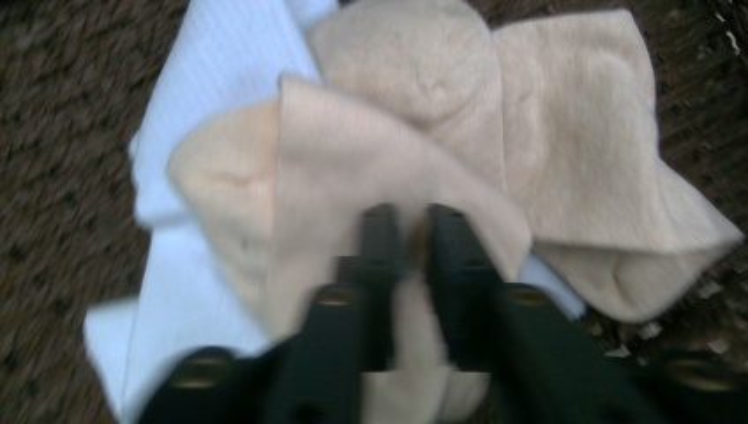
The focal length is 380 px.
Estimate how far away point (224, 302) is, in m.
0.13
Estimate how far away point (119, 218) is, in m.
0.14
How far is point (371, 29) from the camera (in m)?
0.12
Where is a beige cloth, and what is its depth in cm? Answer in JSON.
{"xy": [484, 119], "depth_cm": 12.8}
